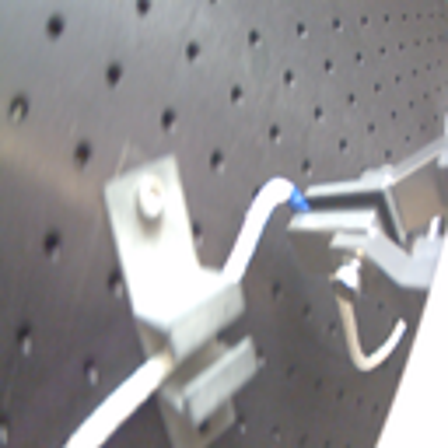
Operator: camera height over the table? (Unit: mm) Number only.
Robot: 122
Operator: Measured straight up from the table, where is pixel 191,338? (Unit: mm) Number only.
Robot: 31
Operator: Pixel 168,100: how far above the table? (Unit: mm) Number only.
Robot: 0
